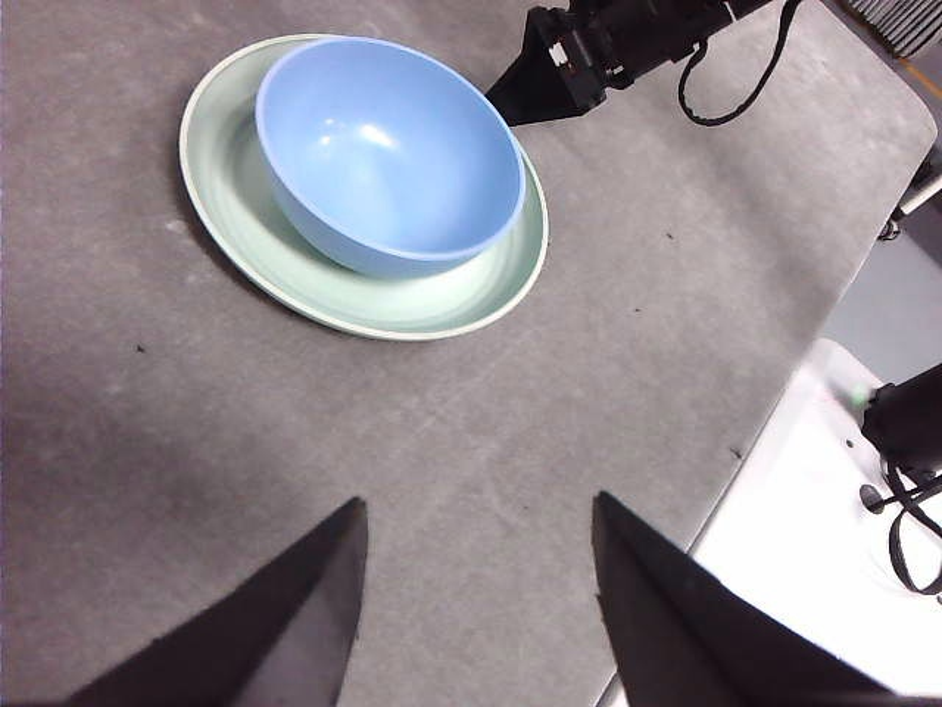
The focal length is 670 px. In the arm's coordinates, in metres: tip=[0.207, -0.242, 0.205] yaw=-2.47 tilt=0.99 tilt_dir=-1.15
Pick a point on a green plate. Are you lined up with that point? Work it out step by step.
Green plate: pixel (442, 302)
Going straight down, the gripper lands at: (326, 669)
Offset right in the image ≈ 0.039 m
Offset up in the image ≈ 0.184 m
Image right, in the arm's axes = (cos(yaw), sin(yaw)) = (cos(-2.47), sin(-2.47)) = (-0.783, -0.622)
Image up, in the arm's axes = (-sin(yaw), cos(yaw)) = (0.622, -0.783)
Move = offset right * image right + offset up * image up = 0.039 * (-0.783, -0.622) + 0.184 * (0.622, -0.783) = (0.084, -0.168) m
Target = tip + move = (0.207, -0.242) + (0.084, -0.168) = (0.291, -0.410) m
Distance to move = sqrt(0.084^2 + (-0.168)^2) = 0.188 m
Lined up (within 0.02 m)? 0.188 >= 0.02, so no
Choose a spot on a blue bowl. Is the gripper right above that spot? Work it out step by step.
Blue bowl: pixel (392, 156)
Going straight down, the gripper lands at: (326, 669)
Offset right in the image ≈ 0.001 m
Offset up in the image ≈ 0.273 m
Image right, in the arm's axes = (cos(yaw), sin(yaw)) = (cos(-2.47), sin(-2.47)) = (-0.783, -0.622)
Image up, in the arm's axes = (-sin(yaw), cos(yaw)) = (0.622, -0.783)
Move = offset right * image right + offset up * image up = 0.001 * (-0.783, -0.622) + 0.273 * (0.622, -0.783) = (0.169, -0.214) m
Target = tip + move = (0.207, -0.242) + (0.169, -0.214) = (0.376, -0.456) m
Distance to move = sqrt(0.169^2 + (-0.214)^2) = 0.273 m
Lined up (within 0.02 m)? 0.273 >= 0.02, so no
